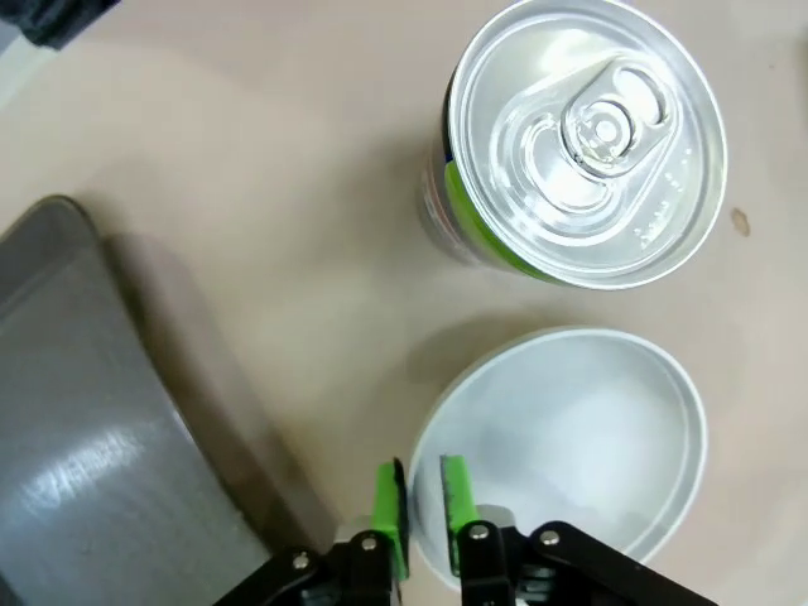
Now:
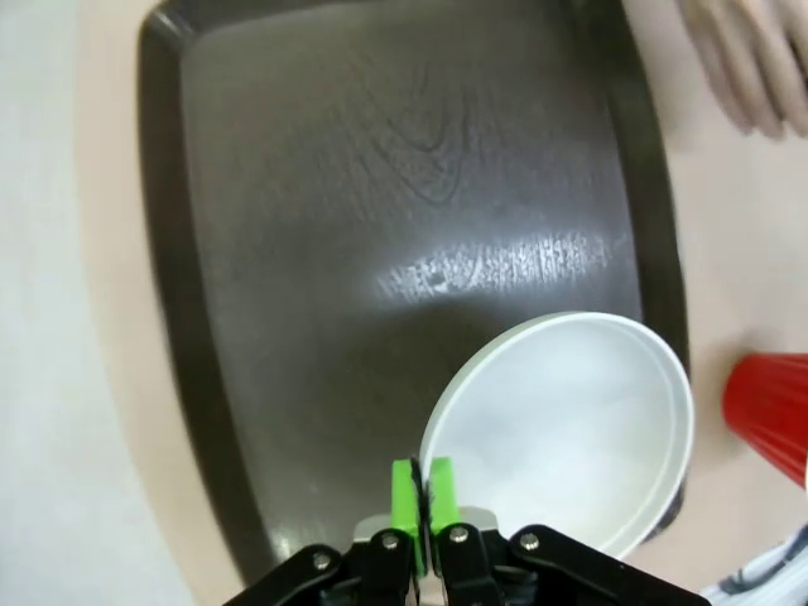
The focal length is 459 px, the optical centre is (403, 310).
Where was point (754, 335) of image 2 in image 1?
hidden
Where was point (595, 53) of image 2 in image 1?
[136, 328]
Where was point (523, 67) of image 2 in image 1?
[76, 393]
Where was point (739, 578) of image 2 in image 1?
out of view
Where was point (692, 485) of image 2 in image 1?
out of view
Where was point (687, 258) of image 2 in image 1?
hidden
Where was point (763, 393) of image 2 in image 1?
out of view
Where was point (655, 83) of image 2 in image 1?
[240, 319]
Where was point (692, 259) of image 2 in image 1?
hidden
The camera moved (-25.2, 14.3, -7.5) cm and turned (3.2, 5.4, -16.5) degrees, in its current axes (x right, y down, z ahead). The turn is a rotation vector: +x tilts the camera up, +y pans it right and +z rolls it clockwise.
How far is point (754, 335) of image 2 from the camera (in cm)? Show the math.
In image 1: hidden, so can't triangulate
Depth ≈ 27.2 cm
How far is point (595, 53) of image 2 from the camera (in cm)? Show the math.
In image 1: (136, 328)
Lens distortion: too large to triangulate
Depth ≈ 24.0 cm
